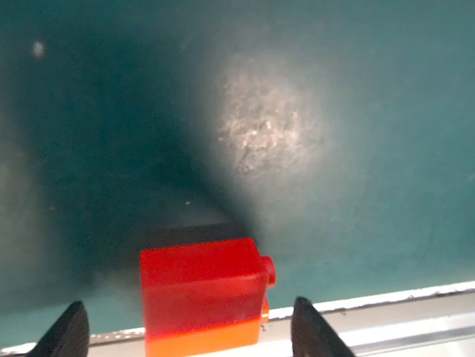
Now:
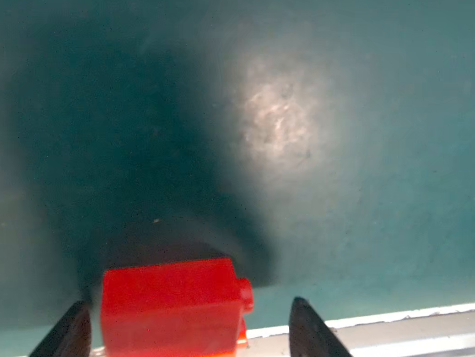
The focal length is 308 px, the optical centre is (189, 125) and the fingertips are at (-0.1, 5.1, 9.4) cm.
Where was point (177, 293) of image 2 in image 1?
[207, 267]
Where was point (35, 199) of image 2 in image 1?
[82, 184]
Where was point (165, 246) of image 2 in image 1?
[194, 226]
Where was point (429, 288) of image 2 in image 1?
[429, 267]
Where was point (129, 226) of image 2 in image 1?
[163, 207]
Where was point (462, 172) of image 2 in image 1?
[455, 155]
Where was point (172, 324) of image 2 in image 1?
[205, 296]
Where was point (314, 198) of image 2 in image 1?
[327, 181]
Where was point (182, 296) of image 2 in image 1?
[212, 270]
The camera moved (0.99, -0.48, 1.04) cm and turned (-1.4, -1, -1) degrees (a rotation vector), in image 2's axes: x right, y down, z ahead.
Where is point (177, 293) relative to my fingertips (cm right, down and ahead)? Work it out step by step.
Match in image 1: (207, 267)
Lens distortion: small
Corrected for the turn = (207, 267) rotated by (1.4, 1, 1) degrees = (210, 258)
Parallax in y = 258 - 293 = -35 px
Pixels from centre = 258 - 125 = 133 px
Depth = (focal length · move down - pixels from centre · move ahead) / parallax = (308 · (-0.48) - 133 · 1.04) / (-35) = (-147.84 - 138.32) / (-35) = -286.16 / (-35) = 8.2 cm
Right of the camera ≈ -0.3 cm
Down from the camera ≈ 4.1 cm
Offset = (right, down, depth) - fingertips = (-0.3, 4.1, 8.2) - (-0.1, 5.1, 9.4) = (-0.2, -1.0, -1.2) cm
Between the fingers? maybe
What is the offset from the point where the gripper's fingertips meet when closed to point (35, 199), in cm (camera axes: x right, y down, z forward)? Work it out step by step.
Match in image 1: (82, 184)
Lens distortion: small
Corrected for the turn = (82, 184) rotated by (1.4, 1, 1) degrees = (87, 174)
Parallax in x = 87 - 35 = 52 px
Pixels from centre = 87 - 189 = -102 px
Depth = (focal length · move right - pixels from centre · move ahead) / parallax = (308 · 0.99 - (-102) · 1.04) / 52 = (304.92 - (-106.08)) / 52 = 411 / 52 = 7.9 cm
Right of the camera = (x - centre x) · depth / focal length = (35 - 189) · 7.9 / 308 = -4.0 cm
Down from the camera = (y - centre y) · depth / focal length = (199 - 125) · 7.9 / 308 = 1.9 cm
Offset = (right, down, depth) - fingertips = (-4.0, 1.9, 7.9) - (-0.1, 5.1, 9.4) = (-3.9, -3.2, -1.5) cm
Between the fingers? no
